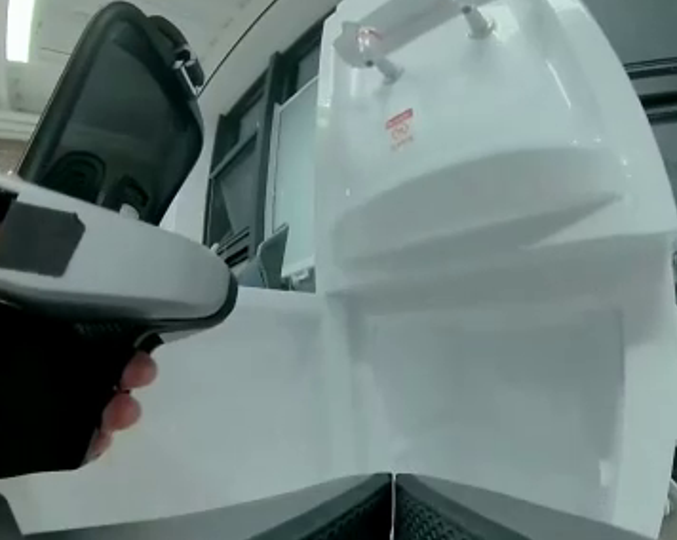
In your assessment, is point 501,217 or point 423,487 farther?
point 501,217

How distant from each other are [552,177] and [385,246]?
126 mm

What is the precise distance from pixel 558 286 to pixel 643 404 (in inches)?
4.04

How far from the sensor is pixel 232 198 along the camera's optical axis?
2459 mm

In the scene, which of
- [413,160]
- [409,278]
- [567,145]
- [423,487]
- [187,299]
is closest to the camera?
[423,487]

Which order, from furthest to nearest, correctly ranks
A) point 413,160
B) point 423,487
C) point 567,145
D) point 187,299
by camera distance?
1. point 413,160
2. point 567,145
3. point 187,299
4. point 423,487

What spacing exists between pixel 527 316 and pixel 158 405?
294 millimetres

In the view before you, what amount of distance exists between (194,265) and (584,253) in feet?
0.671

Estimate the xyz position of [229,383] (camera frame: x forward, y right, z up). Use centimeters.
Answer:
(23.5, -9.8, -9.3)

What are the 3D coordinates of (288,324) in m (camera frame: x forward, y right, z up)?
(0.272, -0.049, -0.050)

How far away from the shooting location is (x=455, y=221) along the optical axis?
7.12 inches

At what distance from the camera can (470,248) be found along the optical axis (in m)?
0.184

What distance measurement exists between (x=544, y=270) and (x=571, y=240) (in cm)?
4.1

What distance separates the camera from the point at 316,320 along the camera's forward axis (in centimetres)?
28.6

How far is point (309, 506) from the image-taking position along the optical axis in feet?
0.218

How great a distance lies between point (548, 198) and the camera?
0.139m

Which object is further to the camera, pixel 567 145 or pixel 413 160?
pixel 413 160

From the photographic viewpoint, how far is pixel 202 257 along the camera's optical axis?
0.102 metres

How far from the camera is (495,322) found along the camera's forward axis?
20.4cm

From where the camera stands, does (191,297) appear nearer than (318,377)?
Yes

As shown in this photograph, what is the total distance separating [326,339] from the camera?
288 millimetres

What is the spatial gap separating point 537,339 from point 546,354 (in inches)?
0.56

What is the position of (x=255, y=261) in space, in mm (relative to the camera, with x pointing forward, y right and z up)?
(968, -271, 32)
